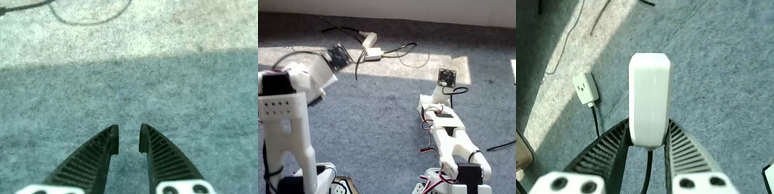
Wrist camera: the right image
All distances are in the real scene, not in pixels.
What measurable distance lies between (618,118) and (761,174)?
0.740 feet

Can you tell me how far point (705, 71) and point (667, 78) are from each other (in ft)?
0.547

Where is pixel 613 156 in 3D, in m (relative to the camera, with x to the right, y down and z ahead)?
(-0.016, 0.030, 0.092)

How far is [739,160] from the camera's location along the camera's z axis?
25.3 centimetres

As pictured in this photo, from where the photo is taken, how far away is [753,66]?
0.228 m

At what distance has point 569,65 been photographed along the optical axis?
0.328 metres

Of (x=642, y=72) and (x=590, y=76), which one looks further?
(x=590, y=76)

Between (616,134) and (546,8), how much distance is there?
0.319m

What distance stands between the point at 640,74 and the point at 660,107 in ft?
0.073

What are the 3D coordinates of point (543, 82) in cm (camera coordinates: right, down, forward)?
(-19.9, -2.8, 36.0)

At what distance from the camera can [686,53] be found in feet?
0.827

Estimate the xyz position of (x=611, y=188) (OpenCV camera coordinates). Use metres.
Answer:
(-0.015, 0.040, 0.081)

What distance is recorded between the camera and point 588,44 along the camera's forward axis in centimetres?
30.6

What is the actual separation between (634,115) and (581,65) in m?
0.244

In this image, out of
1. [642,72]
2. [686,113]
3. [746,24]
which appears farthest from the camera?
[686,113]

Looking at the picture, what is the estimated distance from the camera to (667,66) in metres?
0.097

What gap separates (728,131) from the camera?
252mm

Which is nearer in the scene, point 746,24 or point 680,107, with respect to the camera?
point 746,24

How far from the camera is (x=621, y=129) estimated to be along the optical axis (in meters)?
0.114

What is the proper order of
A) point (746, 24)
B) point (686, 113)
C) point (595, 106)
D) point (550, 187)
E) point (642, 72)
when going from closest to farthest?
point (550, 187)
point (642, 72)
point (746, 24)
point (686, 113)
point (595, 106)

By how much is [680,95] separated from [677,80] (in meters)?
0.022

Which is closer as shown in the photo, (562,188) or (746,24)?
(562,188)

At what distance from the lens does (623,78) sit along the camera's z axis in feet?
0.965
